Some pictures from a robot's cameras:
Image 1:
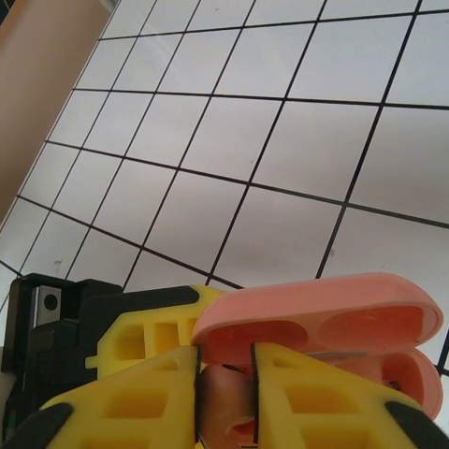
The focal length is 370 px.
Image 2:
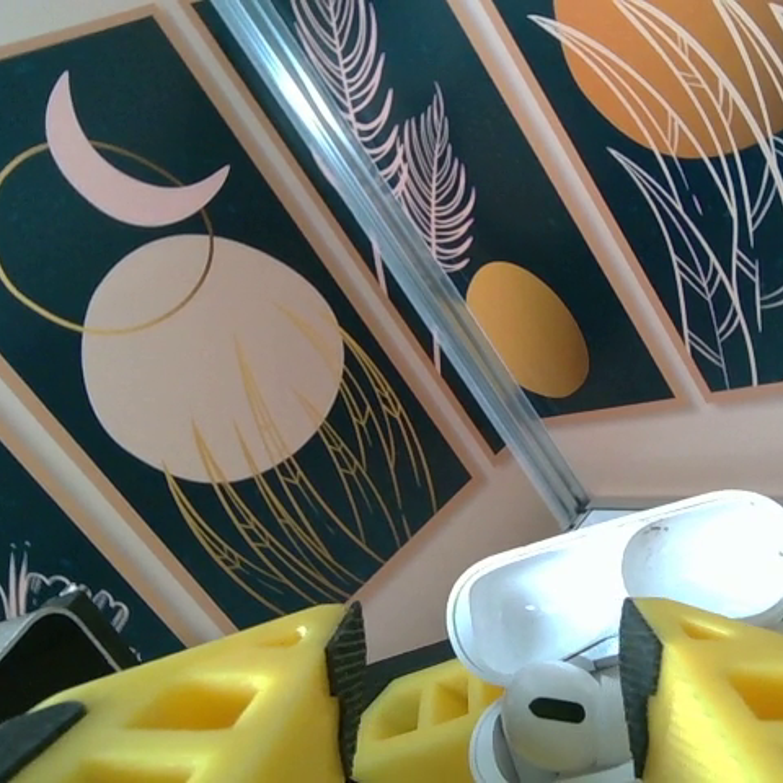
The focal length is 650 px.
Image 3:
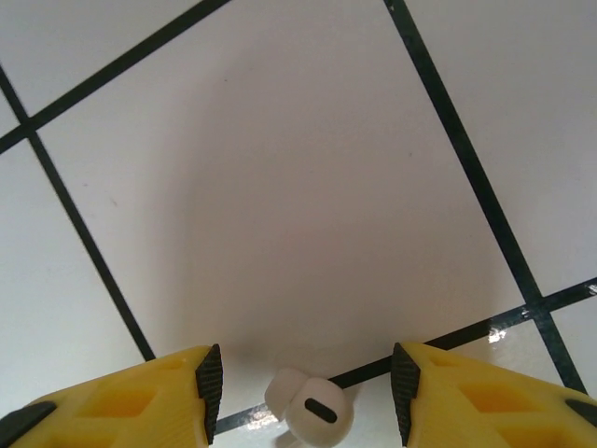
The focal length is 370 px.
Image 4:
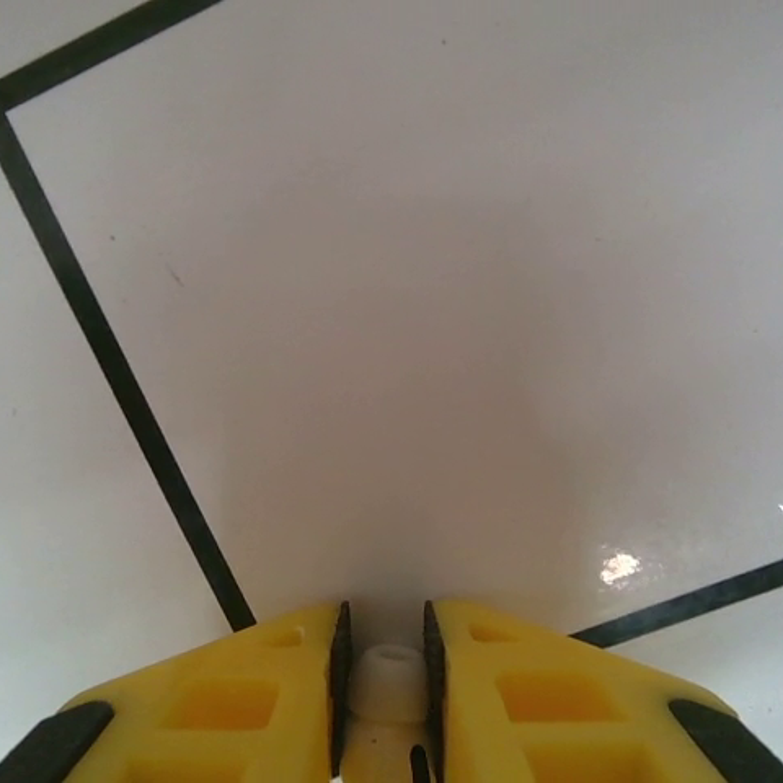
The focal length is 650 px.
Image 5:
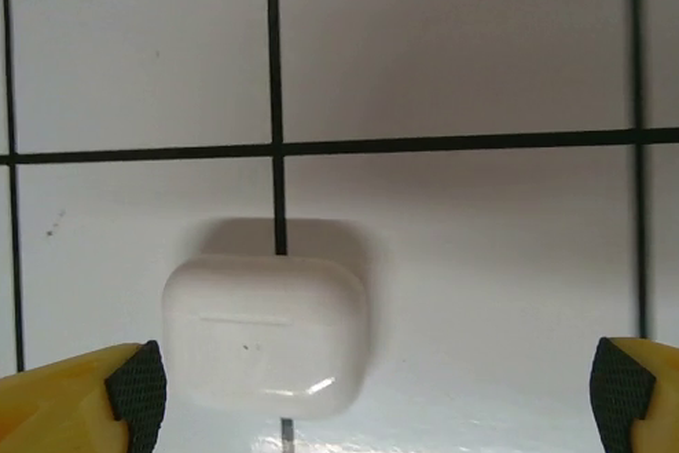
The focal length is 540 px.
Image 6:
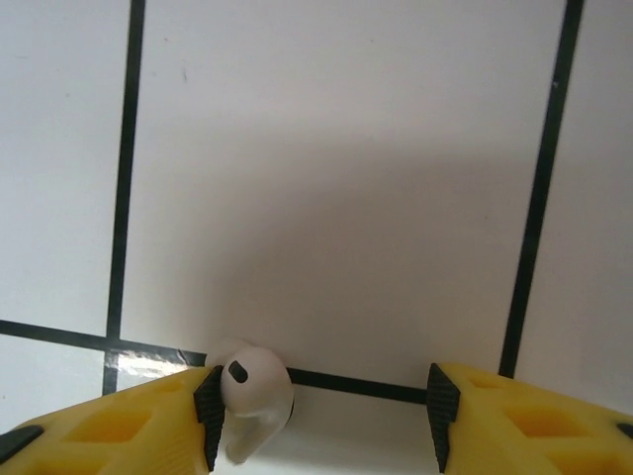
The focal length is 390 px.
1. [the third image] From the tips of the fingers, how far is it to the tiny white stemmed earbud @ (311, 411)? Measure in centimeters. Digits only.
1.3
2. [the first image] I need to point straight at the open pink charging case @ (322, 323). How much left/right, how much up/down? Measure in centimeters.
right: 2.2, up: 1.4
